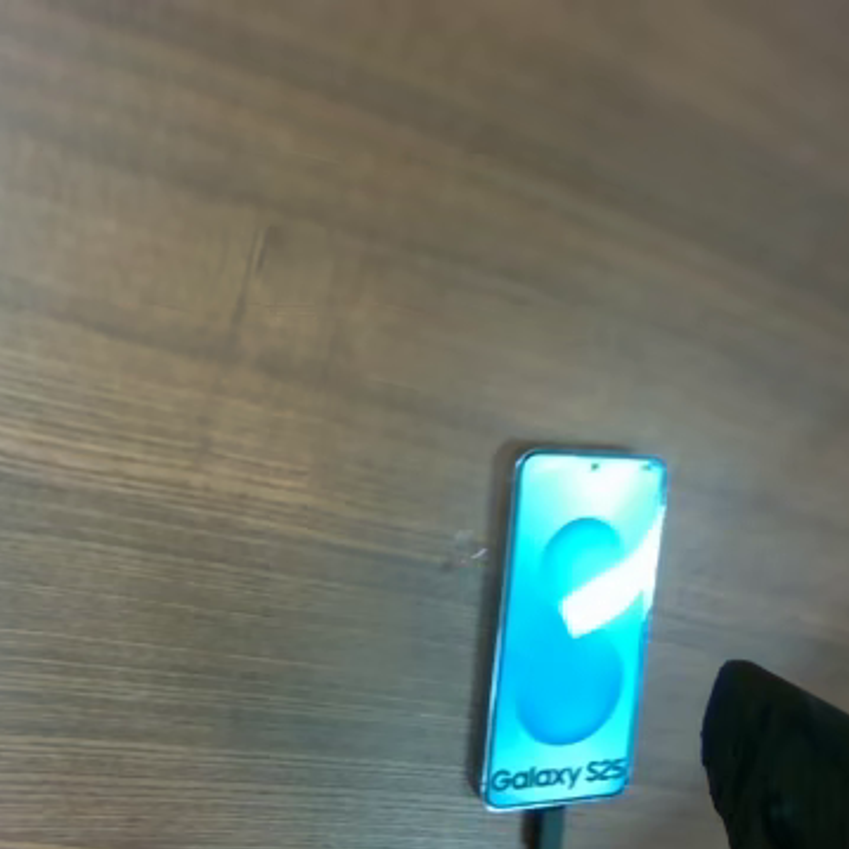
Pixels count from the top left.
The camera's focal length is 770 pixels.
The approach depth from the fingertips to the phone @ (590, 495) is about 19.1 centimetres.
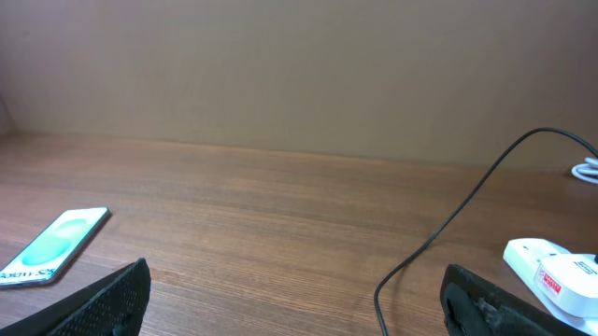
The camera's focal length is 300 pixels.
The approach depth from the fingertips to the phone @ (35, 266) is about 19.7 centimetres.
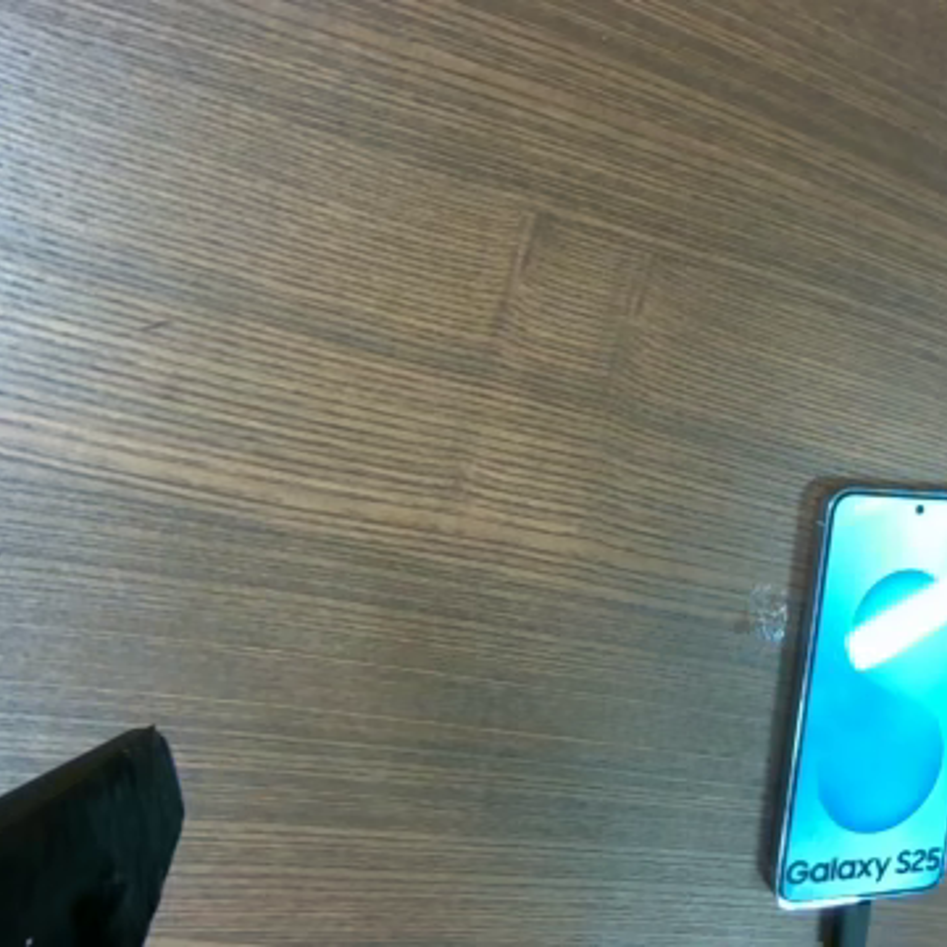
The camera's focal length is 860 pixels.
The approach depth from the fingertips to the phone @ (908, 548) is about 17.5 centimetres.
